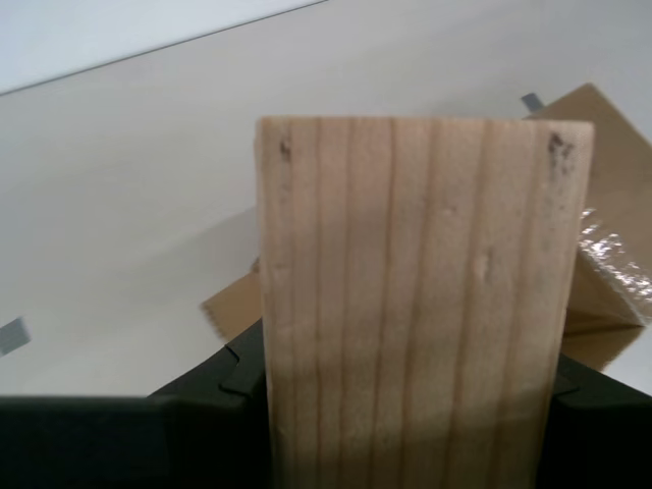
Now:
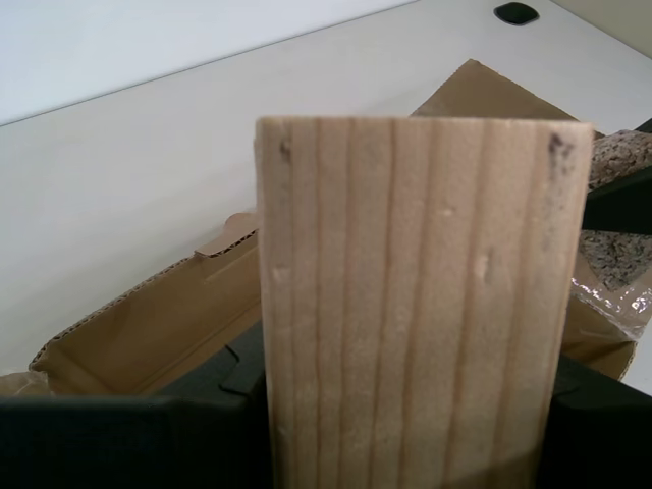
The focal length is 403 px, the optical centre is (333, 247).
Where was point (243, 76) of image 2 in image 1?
[360, 17]
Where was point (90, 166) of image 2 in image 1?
[231, 97]
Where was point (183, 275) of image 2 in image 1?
hidden
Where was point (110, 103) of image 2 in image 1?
[245, 34]
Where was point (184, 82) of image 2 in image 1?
[308, 17]
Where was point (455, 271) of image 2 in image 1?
moved
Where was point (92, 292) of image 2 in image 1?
[237, 208]
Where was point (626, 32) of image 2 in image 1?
out of view
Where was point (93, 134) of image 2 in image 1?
[232, 66]
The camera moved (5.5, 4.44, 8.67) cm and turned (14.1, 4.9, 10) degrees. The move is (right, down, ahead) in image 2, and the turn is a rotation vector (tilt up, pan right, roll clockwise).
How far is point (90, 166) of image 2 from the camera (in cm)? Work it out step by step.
Match in image 1: (231, 97)
Lens distortion: small
Without the rotation = (231, 97) rotated by (-14.1, -4.9, -10) degrees = (184, 221)
Parallax in x = 184 − 90 = 94 px
Pixels from centre = 184 − 333 = -149 px
Depth = (focal length × move right − pixels from centre × move ahead) ÷ parallax = (403 × 5.5 − (-149) × 8.67) ÷ 94 = (2216.5 − (-1291.83)) ÷ 94 = 3508.33 ÷ 94 = 37.3 cm
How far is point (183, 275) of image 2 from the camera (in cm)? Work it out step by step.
Match in image 1: hidden, so can't triangulate
Depth ≈ 21.1 cm
